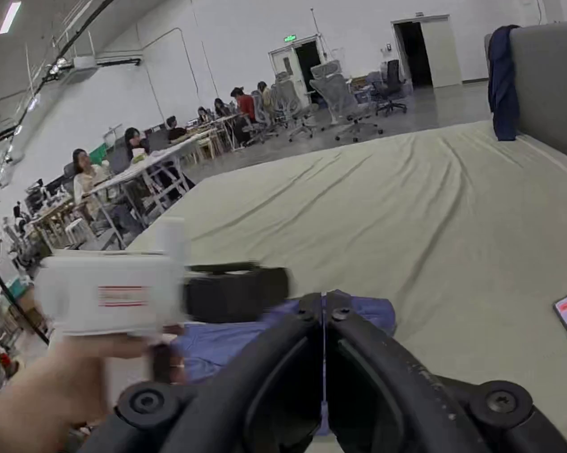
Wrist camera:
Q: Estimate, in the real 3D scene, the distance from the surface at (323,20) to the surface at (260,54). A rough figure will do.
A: approx 2.04 metres
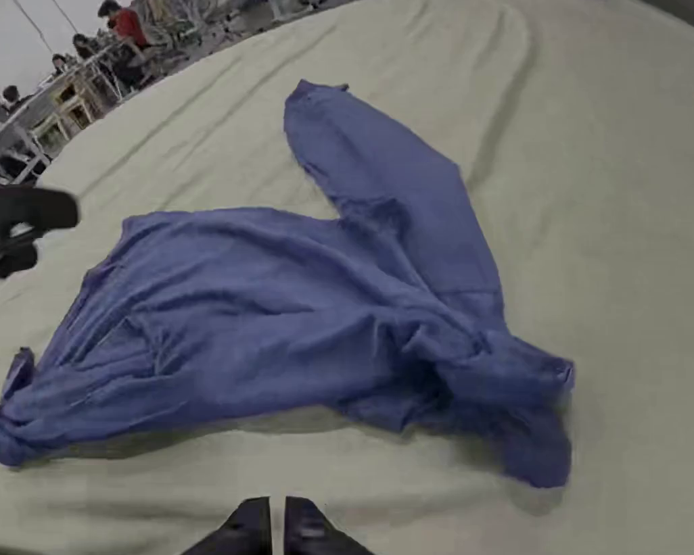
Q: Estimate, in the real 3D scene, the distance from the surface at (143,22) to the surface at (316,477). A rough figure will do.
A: approx 4.99 metres
